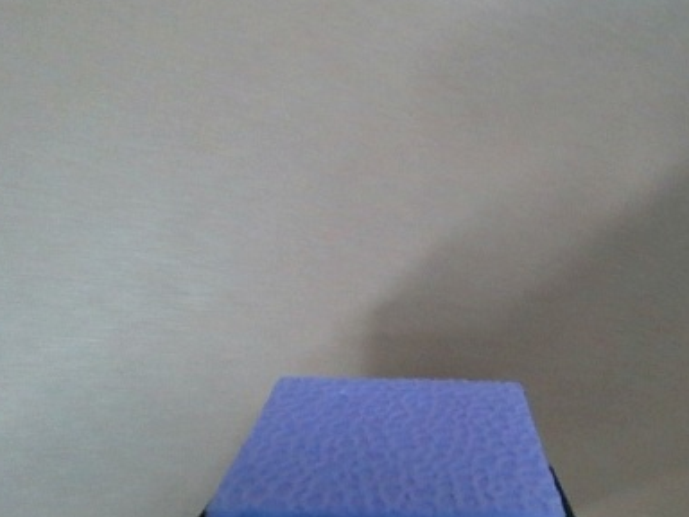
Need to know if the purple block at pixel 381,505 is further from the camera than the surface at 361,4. no
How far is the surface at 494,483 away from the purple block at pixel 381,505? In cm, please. The segment joining the surface at 494,483 and the purple block at pixel 381,505 has a length of 2.0cm.
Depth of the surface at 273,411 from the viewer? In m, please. The estimated depth of the surface at 273,411 from the camera is 0.153m.
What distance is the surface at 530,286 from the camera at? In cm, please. From the viewpoint of this photo, the surface at 530,286 is 19.2cm away.
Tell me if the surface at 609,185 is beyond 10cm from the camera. yes
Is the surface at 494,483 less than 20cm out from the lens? yes
